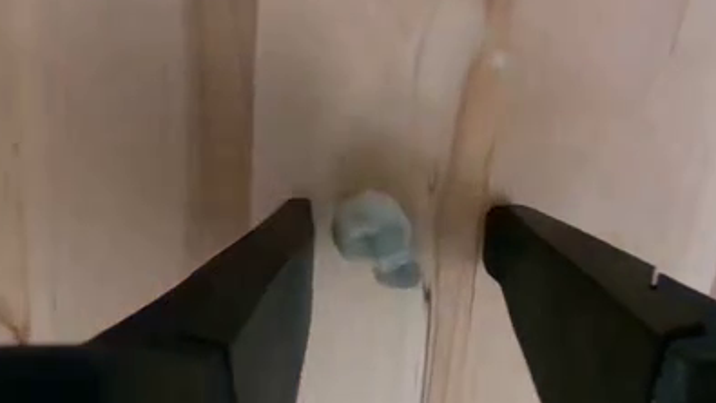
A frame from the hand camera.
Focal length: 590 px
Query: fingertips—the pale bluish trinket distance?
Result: 1.3 centimetres.
